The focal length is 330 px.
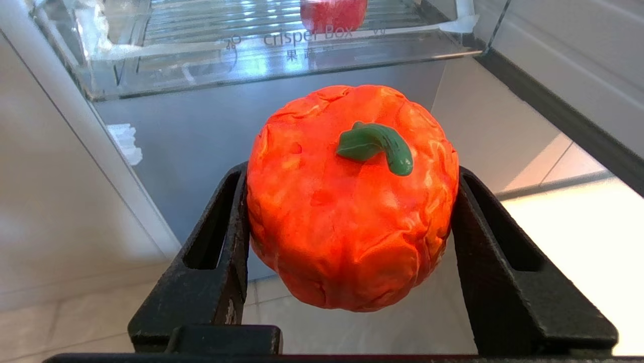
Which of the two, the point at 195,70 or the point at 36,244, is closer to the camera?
the point at 195,70

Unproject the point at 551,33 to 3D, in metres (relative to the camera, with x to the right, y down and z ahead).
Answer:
(0.238, -0.155, 0.334)

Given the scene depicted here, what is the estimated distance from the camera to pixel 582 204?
132.6 centimetres

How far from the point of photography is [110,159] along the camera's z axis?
0.67 m

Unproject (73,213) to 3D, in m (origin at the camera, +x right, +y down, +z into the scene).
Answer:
(-0.578, 0.073, 0.743)

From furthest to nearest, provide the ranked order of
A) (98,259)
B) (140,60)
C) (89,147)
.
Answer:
(98,259) > (89,147) > (140,60)

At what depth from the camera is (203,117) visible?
56.5 cm

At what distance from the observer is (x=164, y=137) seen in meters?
0.57

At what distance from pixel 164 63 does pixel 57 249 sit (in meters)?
0.74

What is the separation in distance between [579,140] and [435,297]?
843 millimetres

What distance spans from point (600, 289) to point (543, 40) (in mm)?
1132

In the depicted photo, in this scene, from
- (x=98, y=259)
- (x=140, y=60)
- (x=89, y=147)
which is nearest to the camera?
(x=140, y=60)

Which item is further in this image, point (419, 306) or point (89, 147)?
point (419, 306)

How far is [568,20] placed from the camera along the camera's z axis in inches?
12.40

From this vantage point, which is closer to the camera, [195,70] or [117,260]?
[195,70]

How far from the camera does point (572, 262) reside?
3.752 ft

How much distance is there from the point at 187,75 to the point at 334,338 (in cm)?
87.9

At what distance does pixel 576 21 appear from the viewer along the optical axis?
30.9 centimetres

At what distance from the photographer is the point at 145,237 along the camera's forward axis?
2.850ft

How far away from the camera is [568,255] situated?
116.4cm

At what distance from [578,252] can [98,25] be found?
1503 millimetres

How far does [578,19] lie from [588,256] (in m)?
1.20

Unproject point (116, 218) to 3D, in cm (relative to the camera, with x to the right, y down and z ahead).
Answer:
(-50.8, 8.9, 79.2)
